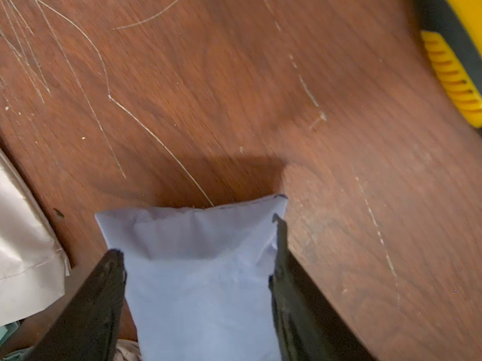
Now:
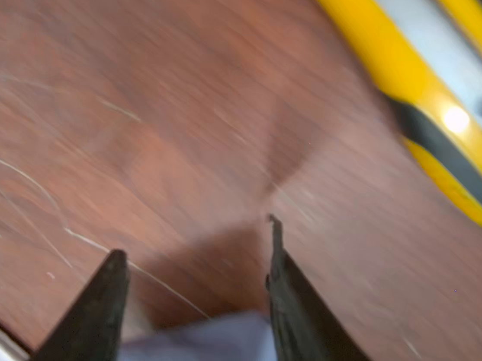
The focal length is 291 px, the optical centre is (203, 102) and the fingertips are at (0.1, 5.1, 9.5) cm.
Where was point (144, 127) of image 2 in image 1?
[199, 6]
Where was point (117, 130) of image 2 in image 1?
[175, 5]
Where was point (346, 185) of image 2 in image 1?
[361, 86]
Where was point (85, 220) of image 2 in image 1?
[126, 87]
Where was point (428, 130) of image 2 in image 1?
[446, 18]
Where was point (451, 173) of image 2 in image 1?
[457, 58]
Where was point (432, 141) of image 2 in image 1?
[446, 26]
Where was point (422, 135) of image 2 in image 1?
[439, 25]
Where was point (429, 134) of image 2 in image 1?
[446, 22]
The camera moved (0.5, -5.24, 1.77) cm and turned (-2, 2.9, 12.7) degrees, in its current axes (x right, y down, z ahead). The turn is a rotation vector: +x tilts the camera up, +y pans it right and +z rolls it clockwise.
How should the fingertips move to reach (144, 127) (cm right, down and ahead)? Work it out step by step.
Same point in image 1: (199, 6)
Lens distortion: small
With the camera's turn undone = (199, 6) rotated by (2, -2.9, -12.7) degrees = (162, -1)
Shift in y = -1 - 127 = -128 px
Pixels from centre = -1 - 102 = -103 px
Depth = (focal length * move down - pixels from centre * move ahead) / shift = (291 * (-5.24) - (-103) * 1.77) / (-128) = (-1524.84 - (-182.31)) / (-128) = -1342.53 / (-128) = 10.5 cm
Right of the camera = (x - centre x) * depth / focal length = (144 - 203) * 10.5 / 291 = -2.1 cm
Down from the camera = (y - centre y) * depth / focal length = (127 - 102) * 10.5 / 291 = 0.9 cm
Offset = (right, down, depth) - fingertips = (-2.1, 0.9, 10.5) - (0.1, 5.1, 9.5) = (-2.2, -4.2, 1.0) cm
Between the fingers? no
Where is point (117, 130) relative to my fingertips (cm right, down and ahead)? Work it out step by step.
Same point in image 1: (175, 5)
Lens distortion: small
With the camera's turn undone = (175, 5) rotated by (2, -2.9, -12.7) degrees = (137, 3)
Shift in y = 3 - 130 = -127 px
Pixels from centre = 3 - 102 = -99 px
Depth = (focal length * move down - pixels from centre * move ahead) / shift = (291 * (-5.24) - (-99) * 1.77) / (-127) = (-1524.84 - (-175.23)) / (-127) = -1349.61 / (-127) = 10.6 cm
Right of the camera = (x - centre x) * depth / focal length = (117 - 203) * 10.6 / 291 = -3.1 cm
Down from the camera = (y - centre y) * depth / focal length = (130 - 102) * 10.6 / 291 = 1.0 cm
Offset = (right, down, depth) - fingertips = (-3.1, 1.0, 10.6) - (0.1, 5.1, 9.5) = (-3.2, -4.1, 1.1) cm
Between the fingers? no
